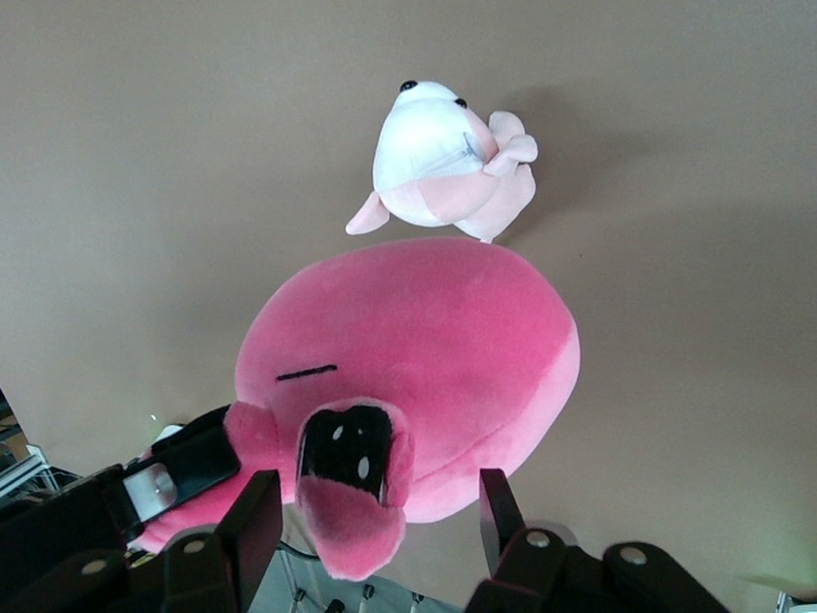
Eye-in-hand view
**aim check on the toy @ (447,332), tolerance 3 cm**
no

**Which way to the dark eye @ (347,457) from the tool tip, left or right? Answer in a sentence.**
To grasp the dark eye @ (347,457), the jaws have to slide left.

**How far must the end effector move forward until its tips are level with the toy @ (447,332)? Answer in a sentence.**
Looking down the gripper's axis, the fingertips are behind the toy @ (447,332) by 3.0 cm.

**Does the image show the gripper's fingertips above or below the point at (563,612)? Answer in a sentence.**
The gripper's fingertips appear above the point at (563,612) in the image.

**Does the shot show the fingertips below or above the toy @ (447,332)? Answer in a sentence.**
The fingertips appear below the toy @ (447,332) in the shot.

